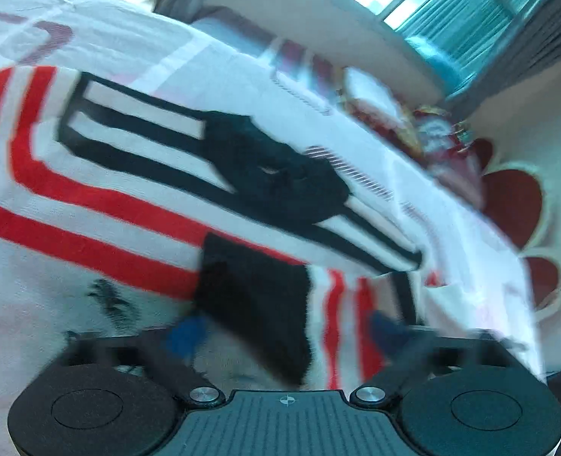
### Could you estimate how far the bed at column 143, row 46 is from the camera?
23.7 cm.

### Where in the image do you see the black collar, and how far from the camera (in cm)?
column 276, row 175, 23.2 cm

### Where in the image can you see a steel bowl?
No steel bowl visible.

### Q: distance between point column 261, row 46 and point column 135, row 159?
133.6 cm.

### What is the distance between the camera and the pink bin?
Pink bin not found.

